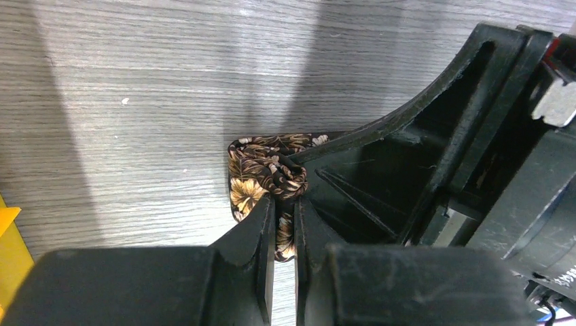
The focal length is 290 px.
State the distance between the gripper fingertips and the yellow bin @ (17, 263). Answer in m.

I estimate 0.127 meters.

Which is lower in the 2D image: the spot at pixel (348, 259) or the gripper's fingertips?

The spot at pixel (348, 259) is lower in the 2D image.

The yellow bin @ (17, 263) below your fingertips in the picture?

Yes.

